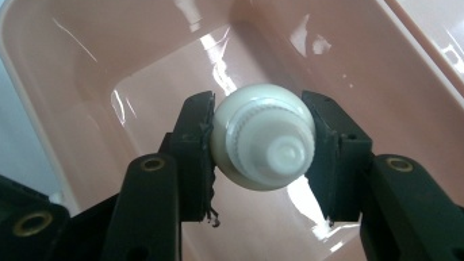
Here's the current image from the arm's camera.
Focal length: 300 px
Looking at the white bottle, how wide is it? 0.028 m
